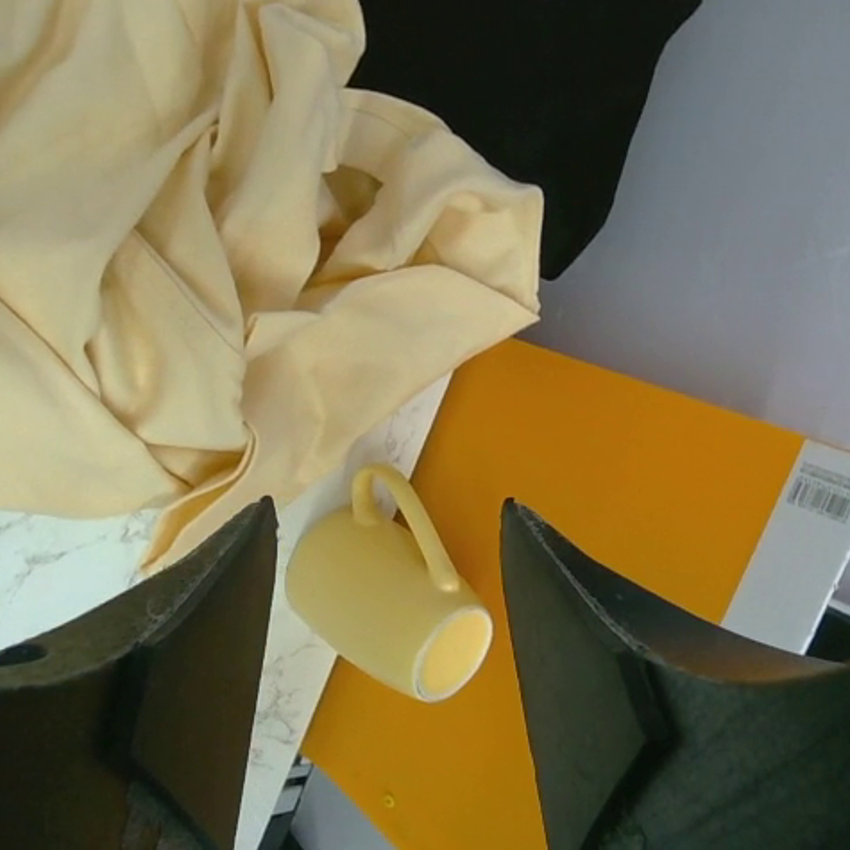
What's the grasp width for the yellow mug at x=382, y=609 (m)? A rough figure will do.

Something like 0.12 m.

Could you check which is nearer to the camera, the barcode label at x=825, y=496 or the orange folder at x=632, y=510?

The barcode label is in front.

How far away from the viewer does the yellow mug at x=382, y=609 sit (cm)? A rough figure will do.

Roughly 36 cm.

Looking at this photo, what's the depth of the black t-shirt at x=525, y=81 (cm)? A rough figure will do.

Approximately 37 cm.

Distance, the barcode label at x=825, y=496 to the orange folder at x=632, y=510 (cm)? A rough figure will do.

About 9 cm.

